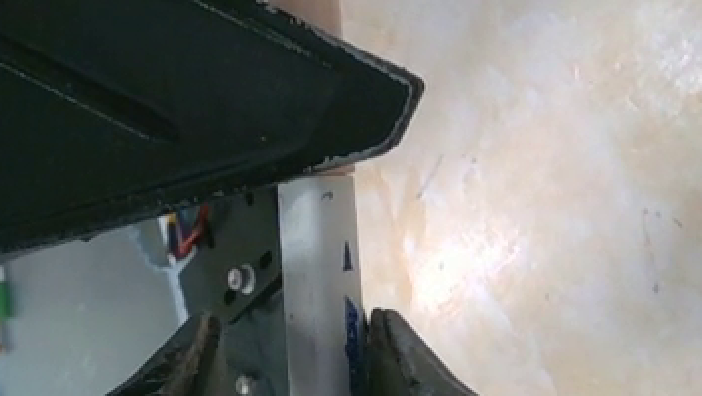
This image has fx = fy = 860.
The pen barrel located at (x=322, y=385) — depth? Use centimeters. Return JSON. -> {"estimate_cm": 13.6}
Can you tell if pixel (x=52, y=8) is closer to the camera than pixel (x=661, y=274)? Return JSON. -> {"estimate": true}
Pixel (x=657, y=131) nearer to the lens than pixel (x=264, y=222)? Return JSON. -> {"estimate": true}
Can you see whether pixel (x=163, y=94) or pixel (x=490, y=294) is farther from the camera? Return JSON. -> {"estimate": "pixel (x=490, y=294)"}
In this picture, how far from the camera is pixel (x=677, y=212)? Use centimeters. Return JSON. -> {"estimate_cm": 23.4}
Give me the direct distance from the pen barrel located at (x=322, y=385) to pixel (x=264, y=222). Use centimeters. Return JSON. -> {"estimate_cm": 24.6}
